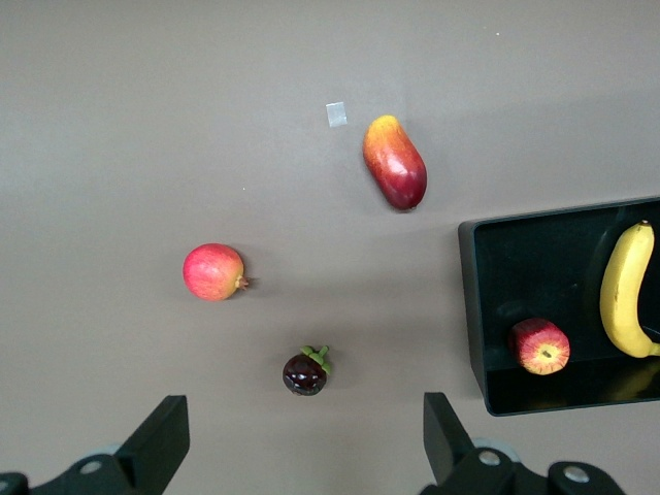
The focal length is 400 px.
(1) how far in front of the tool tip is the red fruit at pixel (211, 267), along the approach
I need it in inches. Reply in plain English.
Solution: 13.7 inches or so.
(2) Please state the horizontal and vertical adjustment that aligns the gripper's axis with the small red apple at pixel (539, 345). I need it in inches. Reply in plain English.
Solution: In the tool frame, pointing the fingers straight at the small red apple at pixel (539, 345) calls for a shift of 10.7 inches right and 3.4 inches down.
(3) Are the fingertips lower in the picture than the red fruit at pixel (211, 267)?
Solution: Yes.
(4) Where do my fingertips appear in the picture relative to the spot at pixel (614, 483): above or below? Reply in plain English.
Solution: The fingertips appear above the spot at pixel (614, 483) in the picture.
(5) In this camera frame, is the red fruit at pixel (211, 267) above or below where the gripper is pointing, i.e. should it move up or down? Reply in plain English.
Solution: Go up.
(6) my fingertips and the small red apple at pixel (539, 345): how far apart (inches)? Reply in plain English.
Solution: About 17.3 inches straight-line.
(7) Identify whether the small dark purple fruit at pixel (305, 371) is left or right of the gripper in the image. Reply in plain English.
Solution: Left, I think.
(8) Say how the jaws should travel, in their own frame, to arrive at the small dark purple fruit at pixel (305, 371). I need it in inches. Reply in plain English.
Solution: Move the gripper 1.1 inches left, 5.1 inches down and 14.2 inches forward.
